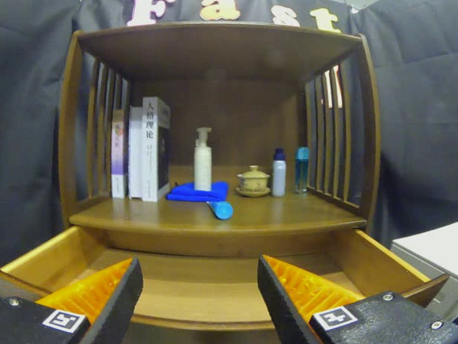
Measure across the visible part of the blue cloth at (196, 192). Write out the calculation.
Actual size ≈ 13.8 cm
Edge pixels: (168, 193), (227, 191)
Size in the image = √((227 - 168)² + (193 - 191)²) = 59 px
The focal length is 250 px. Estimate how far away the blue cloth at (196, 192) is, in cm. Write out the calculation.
Depth = focal length · actual size / size in the image = 250 · 13.8 / 59 = 58.5 cm
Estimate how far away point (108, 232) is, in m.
0.487
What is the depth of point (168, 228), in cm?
37.5
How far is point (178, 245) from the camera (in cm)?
47.4
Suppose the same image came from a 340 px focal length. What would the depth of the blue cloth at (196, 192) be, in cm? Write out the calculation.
Depth = focal length · actual size / size in the image = 340 · 13.8 / 59 = 79.5 cm
